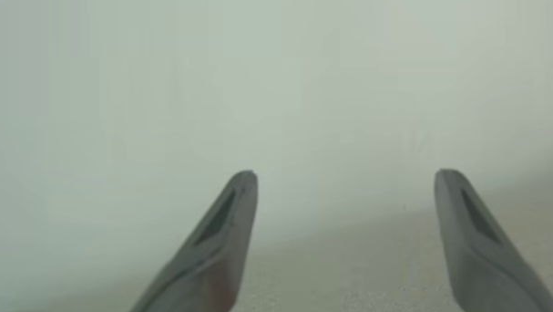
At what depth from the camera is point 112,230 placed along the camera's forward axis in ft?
1.753

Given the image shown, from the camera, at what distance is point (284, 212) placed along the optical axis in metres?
0.563

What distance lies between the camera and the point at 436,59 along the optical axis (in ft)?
1.711

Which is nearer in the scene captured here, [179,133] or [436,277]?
[436,277]

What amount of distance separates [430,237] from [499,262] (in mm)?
334

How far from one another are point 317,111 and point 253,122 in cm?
7.5

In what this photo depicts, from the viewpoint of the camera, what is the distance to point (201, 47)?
47.7 cm

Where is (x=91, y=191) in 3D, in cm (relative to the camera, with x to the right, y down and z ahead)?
(-20.0, 3.9, 51.4)

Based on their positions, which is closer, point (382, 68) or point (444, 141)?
point (382, 68)

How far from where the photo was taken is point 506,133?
0.576m

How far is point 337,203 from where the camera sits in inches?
22.49

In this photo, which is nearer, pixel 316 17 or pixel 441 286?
pixel 441 286

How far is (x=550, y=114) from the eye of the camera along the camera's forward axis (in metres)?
0.577

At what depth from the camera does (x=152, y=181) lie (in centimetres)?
52.0

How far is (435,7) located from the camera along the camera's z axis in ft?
1.637

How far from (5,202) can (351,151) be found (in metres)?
0.385

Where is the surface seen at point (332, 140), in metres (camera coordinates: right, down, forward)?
(0.070, -0.020, 0.538)

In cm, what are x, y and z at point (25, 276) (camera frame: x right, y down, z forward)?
(-28.5, 13.8, 53.7)

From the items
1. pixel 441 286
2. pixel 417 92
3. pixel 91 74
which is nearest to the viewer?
pixel 441 286

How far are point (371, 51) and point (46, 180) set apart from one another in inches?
14.94

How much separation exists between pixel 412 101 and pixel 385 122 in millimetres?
42

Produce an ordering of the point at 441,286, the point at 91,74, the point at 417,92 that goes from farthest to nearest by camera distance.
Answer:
the point at 417,92
the point at 91,74
the point at 441,286

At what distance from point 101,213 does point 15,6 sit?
0.222 metres
